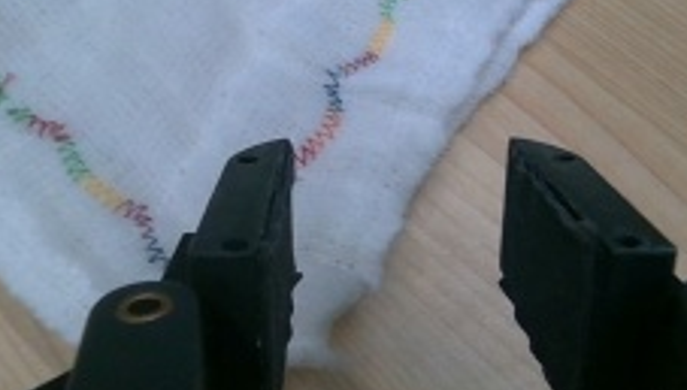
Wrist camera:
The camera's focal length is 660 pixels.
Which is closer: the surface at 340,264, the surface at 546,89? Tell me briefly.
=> I'd say the surface at 340,264.
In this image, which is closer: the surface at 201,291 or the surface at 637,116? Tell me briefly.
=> The surface at 201,291 is nearer.
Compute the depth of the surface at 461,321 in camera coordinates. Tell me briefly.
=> About 0.152 metres.
